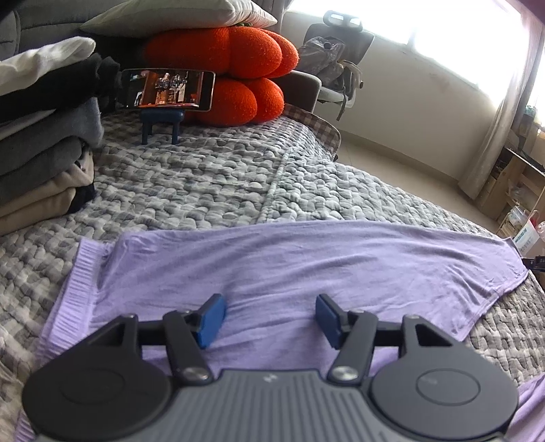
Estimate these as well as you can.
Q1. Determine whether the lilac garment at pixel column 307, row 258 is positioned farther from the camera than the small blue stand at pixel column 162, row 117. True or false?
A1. False

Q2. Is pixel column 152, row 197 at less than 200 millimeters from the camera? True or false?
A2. False

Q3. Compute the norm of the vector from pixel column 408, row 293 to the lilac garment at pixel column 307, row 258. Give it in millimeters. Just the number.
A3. 95

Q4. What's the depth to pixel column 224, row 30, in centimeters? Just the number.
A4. 37.9

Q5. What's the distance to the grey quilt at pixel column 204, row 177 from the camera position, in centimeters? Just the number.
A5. 31.0

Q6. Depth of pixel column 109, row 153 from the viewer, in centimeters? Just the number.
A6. 31.3

